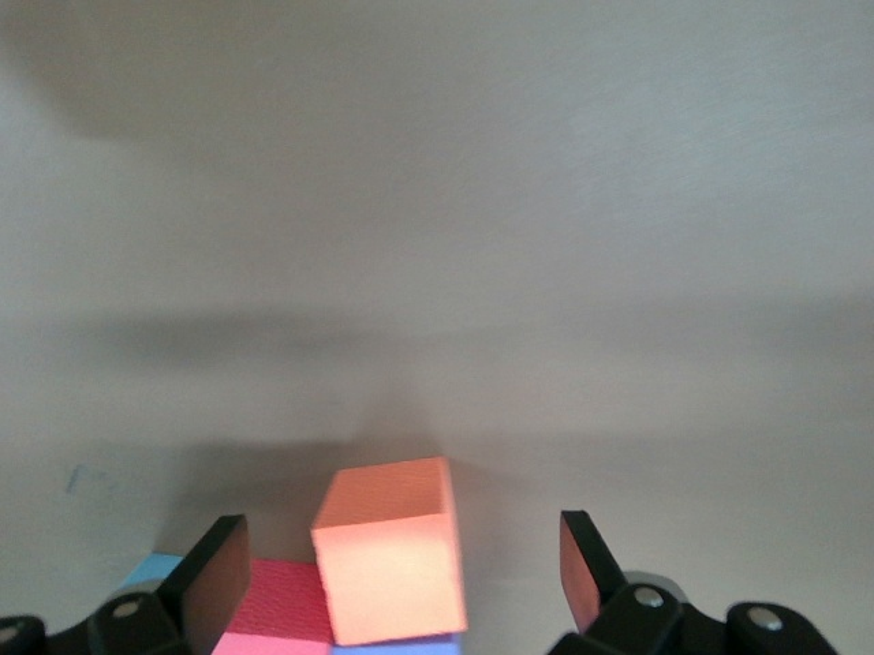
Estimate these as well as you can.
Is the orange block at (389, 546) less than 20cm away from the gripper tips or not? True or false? true
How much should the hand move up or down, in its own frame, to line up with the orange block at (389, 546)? down: 4.1cm
